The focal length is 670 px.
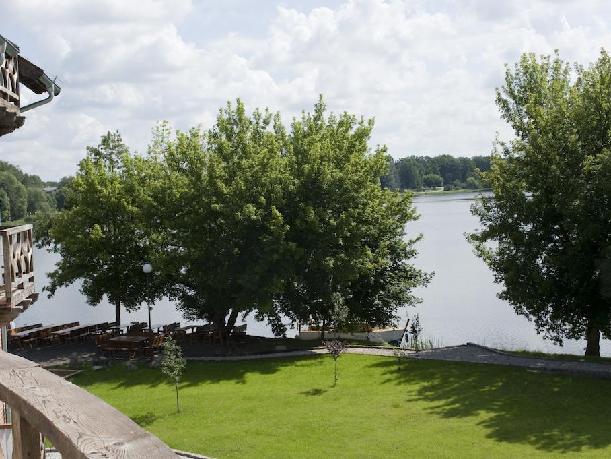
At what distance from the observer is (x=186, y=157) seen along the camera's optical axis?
106ft

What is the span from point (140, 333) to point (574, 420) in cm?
1941

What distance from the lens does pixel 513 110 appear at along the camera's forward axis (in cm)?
3177

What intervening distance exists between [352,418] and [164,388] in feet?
25.6

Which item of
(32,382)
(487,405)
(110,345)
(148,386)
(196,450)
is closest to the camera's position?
(32,382)

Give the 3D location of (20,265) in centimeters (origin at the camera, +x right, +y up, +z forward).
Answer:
(-447, -57, 1044)

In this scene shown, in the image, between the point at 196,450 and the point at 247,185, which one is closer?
the point at 196,450

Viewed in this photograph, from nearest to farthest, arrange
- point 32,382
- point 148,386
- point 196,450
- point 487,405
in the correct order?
1. point 32,382
2. point 196,450
3. point 487,405
4. point 148,386

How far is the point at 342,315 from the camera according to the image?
29749mm

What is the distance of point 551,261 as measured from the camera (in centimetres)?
2523

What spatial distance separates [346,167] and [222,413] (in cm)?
1328

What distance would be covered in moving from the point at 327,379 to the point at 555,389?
25.0 ft

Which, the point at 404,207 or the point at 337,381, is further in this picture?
the point at 404,207

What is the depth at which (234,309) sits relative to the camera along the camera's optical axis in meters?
29.8

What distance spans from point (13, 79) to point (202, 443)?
10.1 m

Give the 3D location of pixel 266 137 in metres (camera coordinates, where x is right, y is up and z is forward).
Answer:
(-1.88, 4.36, 31.97)

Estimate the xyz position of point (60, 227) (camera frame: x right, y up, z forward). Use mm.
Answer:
(-12438, 103, 33815)

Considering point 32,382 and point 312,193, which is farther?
point 312,193

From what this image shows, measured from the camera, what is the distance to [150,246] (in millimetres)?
33268

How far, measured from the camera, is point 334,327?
32.3 metres

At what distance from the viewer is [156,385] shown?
24.3m

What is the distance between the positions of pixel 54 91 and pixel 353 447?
10.8 meters

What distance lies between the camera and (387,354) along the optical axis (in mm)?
27835
